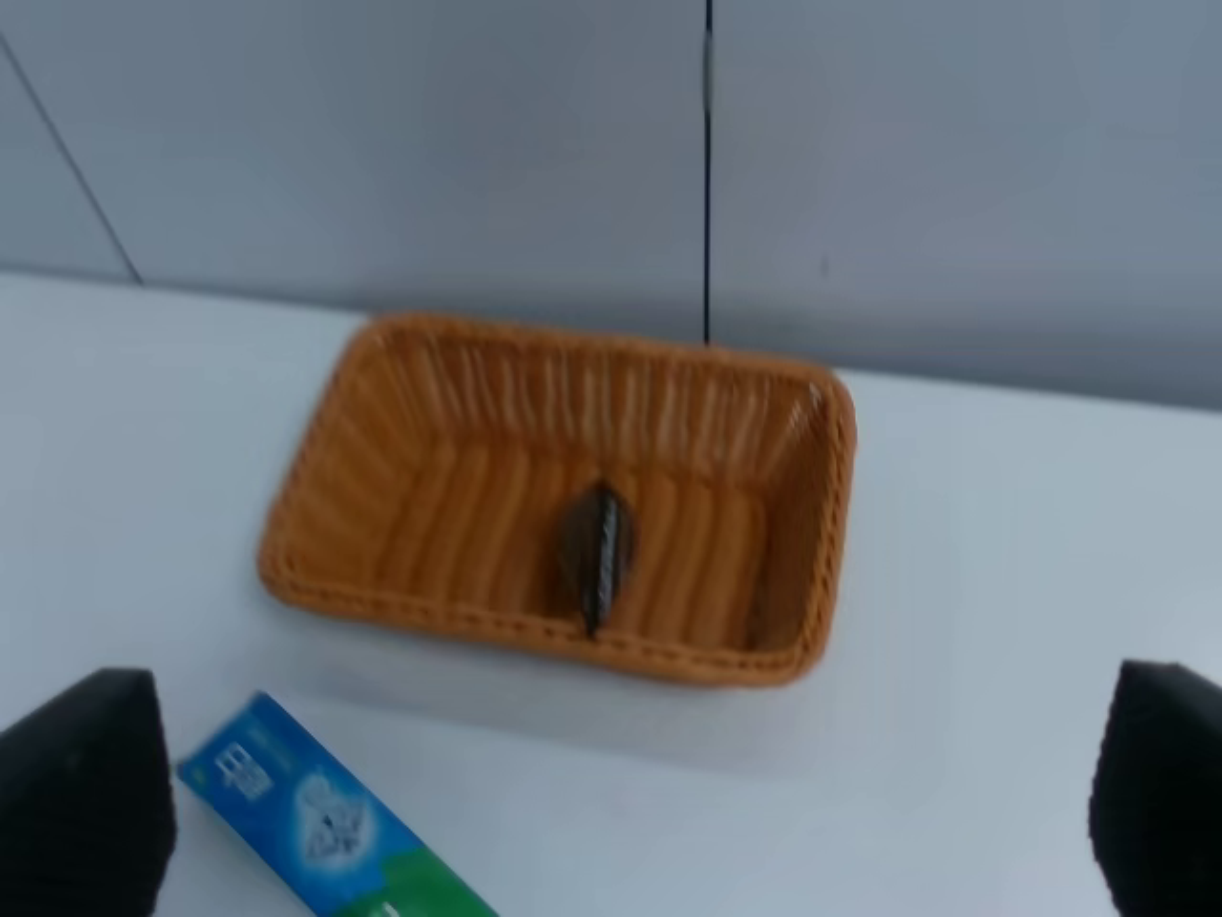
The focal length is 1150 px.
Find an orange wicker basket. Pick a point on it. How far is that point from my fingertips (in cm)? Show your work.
Where the fingertips would meet: pixel (652, 761), depth ≈ 12.0 cm
Orange wicker basket: pixel (455, 434), depth ≈ 72.4 cm
Forward = object depth - fingertip depth = 72.4 - 12.0 = 60.4 cm
Right of the fingertips ≈ -10.1 cm
Down from the fingertips ≈ -5.1 cm
Distance = sqrt(forward^2 + right^2 + down^2) = sqrt(60.4^2 + (-10.1)^2 + (-5.1)^2) = 61.5 cm
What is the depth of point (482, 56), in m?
0.620
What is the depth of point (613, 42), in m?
0.600
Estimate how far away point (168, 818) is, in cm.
11.7
